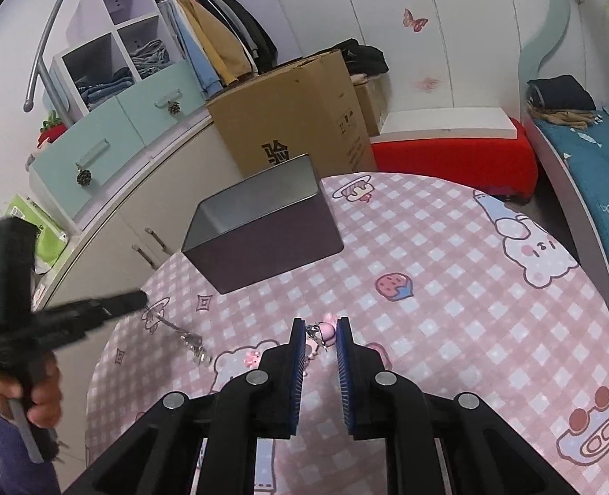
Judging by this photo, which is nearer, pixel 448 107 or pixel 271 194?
pixel 271 194

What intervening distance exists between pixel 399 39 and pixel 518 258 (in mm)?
1341

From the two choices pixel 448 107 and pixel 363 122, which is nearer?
pixel 363 122

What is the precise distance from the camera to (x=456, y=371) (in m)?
0.142

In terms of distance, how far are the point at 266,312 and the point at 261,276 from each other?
42 mm

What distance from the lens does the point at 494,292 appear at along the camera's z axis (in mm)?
166

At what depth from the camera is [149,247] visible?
0.768 m

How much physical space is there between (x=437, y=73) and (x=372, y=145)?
54.9 cm

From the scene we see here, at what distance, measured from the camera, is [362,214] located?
28.7 cm

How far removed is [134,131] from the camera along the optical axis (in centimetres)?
75.7

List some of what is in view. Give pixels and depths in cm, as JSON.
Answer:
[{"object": "red bench", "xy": [452, 151], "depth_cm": 99.1}, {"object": "pink bear keychain", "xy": [325, 331], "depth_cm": 12.9}]

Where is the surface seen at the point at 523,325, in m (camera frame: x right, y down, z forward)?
(0.151, 0.053, 0.138)

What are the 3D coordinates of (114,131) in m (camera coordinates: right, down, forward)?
(-0.644, -0.395, 0.692)

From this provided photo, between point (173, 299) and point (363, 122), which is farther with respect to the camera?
point (363, 122)

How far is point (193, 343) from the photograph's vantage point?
0.248 m

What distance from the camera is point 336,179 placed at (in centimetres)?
35.5

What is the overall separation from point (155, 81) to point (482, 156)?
4.448ft

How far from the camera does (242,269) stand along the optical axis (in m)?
0.262
